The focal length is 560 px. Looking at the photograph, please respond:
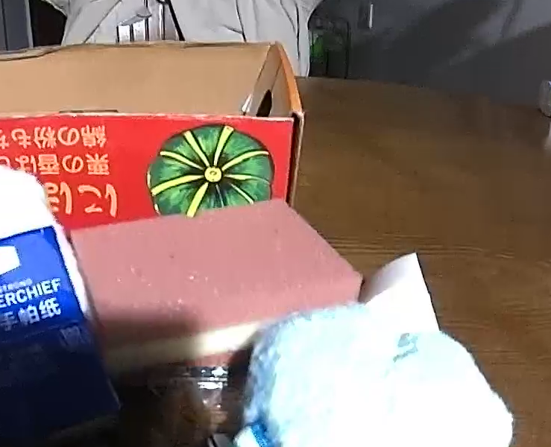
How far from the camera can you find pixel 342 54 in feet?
6.79

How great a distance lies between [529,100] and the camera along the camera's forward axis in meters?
0.96

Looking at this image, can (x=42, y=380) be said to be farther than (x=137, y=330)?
No

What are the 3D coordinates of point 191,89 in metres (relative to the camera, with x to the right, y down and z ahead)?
(-0.068, -0.117, 0.470)

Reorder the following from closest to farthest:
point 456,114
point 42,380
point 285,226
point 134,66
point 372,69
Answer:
point 42,380, point 285,226, point 134,66, point 456,114, point 372,69

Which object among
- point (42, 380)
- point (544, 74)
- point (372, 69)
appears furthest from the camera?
point (372, 69)

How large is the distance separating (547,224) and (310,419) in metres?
0.29

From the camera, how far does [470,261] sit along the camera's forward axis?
30.3 centimetres

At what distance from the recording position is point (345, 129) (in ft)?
1.62

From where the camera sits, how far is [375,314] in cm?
19.4

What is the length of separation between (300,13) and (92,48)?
2.434 ft

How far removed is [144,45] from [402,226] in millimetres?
269

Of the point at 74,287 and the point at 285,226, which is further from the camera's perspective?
the point at 285,226

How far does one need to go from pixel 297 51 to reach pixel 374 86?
485 mm

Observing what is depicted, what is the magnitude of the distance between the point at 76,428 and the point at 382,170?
0.31 meters

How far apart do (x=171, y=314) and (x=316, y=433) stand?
0.07 m

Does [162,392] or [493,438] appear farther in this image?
[162,392]

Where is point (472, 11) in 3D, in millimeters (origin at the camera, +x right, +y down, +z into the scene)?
(463, -491, 1149)

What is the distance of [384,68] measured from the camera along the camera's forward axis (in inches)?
68.59

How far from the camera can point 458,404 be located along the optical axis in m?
0.16

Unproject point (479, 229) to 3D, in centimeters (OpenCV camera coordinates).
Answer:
(13.3, -0.1, 34.2)

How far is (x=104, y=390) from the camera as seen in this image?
0.16 meters

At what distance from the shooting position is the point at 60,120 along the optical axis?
246mm
